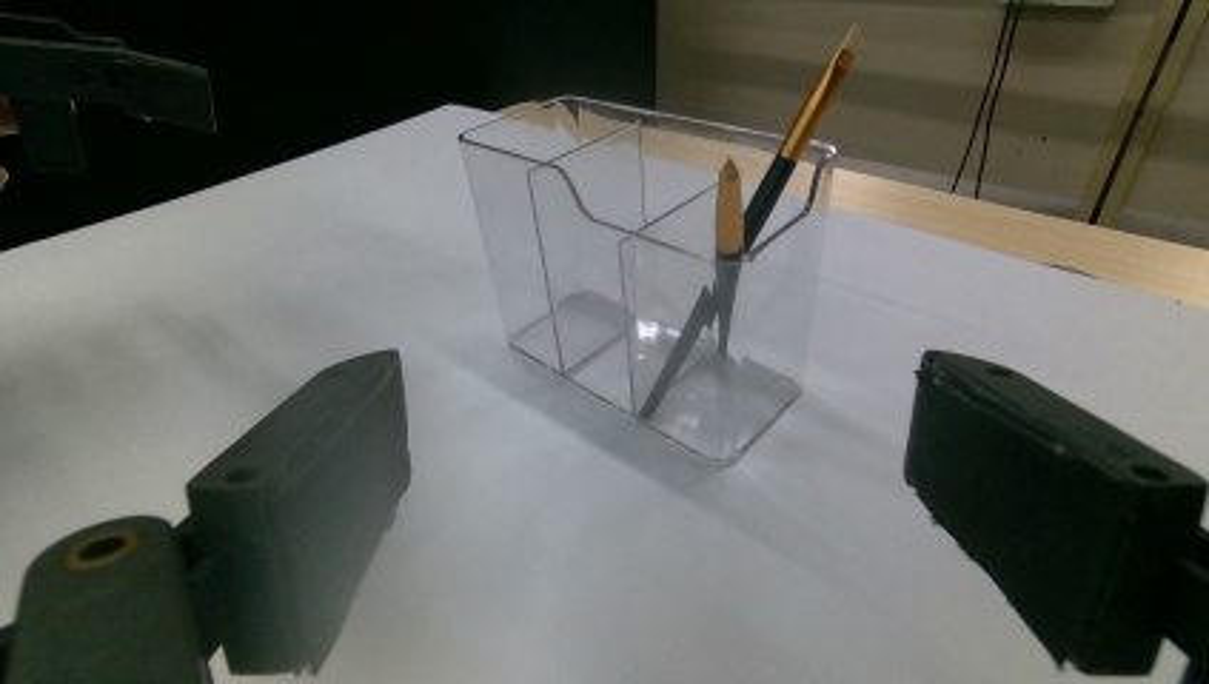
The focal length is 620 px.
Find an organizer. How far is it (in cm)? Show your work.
Position in the image: (588, 169)
Opposite edges: (485, 251), (811, 310)
Apparent span = √((811 - 485)² + (310 - 251)²) = 331 px
Real span ≈ 13.1 cm
Distance = focal length · real span / apparent span = 620 · 13.1 / 331 = 24.5 cm
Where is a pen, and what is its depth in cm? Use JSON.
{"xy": [794, 143], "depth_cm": 19.5}
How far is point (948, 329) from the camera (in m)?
0.272
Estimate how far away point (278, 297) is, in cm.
35.0
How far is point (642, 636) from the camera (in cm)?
17.6
